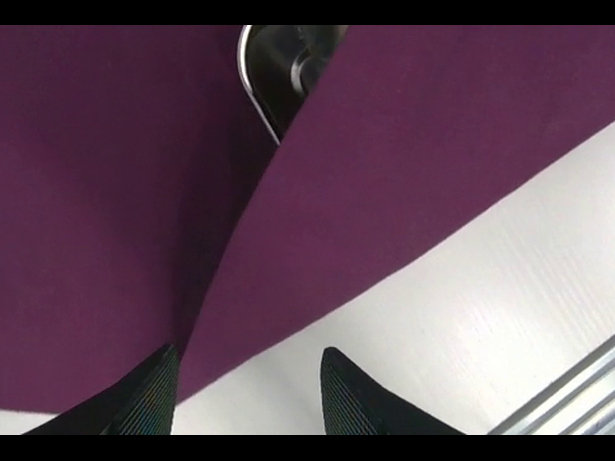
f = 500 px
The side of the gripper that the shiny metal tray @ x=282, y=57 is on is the right.
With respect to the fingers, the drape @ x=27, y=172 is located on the left.
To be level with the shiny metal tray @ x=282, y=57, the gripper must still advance 18.2 cm.
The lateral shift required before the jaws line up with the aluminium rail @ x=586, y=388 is 28.2 cm right.
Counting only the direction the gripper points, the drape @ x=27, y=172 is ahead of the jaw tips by 14.8 cm.
